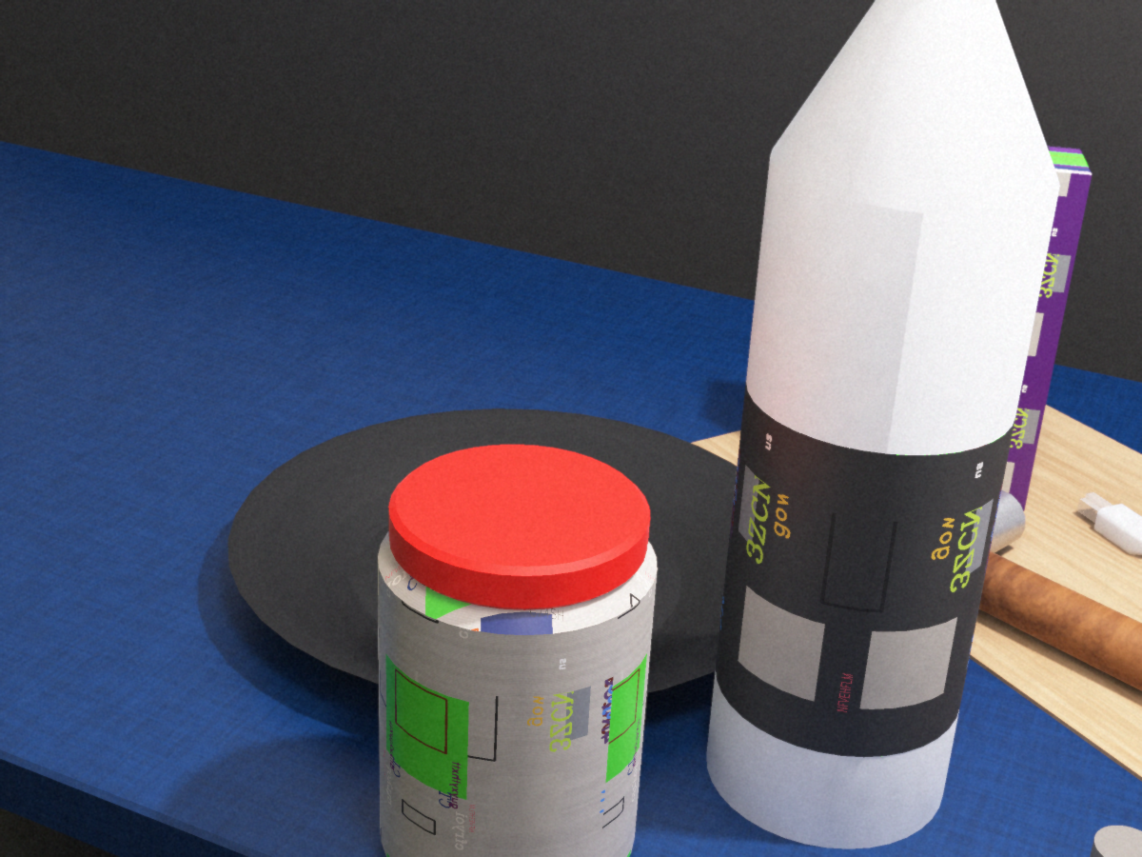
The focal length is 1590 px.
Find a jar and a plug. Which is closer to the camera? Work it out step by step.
Jar: at (513, 656), depth ≈ 46.5 cm
Plug: at (1113, 522), depth ≈ 74.9 cm
Depths: 46.5 < 74.9
Closer to the camera: jar
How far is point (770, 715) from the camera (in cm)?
54.2
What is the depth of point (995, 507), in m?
0.520
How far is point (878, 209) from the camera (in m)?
0.454
